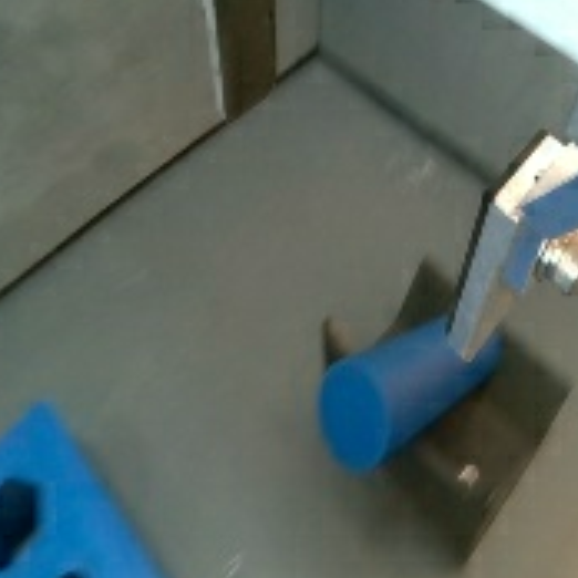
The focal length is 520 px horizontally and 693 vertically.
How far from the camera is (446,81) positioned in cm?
48.3

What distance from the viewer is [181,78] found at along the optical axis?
50.7cm

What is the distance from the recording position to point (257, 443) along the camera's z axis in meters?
0.362

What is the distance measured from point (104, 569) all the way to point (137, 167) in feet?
0.961

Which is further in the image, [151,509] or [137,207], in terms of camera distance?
[137,207]

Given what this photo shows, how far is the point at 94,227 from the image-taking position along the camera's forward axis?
480mm

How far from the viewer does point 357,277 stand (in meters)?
0.425

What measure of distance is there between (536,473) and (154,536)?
25.1cm

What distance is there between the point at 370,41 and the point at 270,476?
0.354 meters

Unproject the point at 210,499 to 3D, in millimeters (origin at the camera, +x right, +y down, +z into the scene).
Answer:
(-51, 105, 345)

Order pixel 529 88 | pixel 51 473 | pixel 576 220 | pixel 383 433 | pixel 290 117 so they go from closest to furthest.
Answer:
pixel 576 220
pixel 383 433
pixel 51 473
pixel 529 88
pixel 290 117

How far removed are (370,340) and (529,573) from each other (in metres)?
0.158

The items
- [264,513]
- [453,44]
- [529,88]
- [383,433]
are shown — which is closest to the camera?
[383,433]

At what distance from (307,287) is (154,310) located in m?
0.125

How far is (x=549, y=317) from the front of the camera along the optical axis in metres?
0.388

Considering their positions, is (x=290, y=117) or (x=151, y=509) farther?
(x=290, y=117)

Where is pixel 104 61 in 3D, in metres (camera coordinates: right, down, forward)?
(-0.166, -0.154, 0.477)

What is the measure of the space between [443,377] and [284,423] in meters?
0.131

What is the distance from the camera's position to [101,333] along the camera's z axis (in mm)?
421

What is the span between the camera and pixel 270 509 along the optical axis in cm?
33.8

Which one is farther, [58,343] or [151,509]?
[58,343]

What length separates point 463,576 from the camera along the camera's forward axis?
0.306 meters

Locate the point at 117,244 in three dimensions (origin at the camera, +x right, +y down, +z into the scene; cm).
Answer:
(-15.1, -3.0, 46.8)
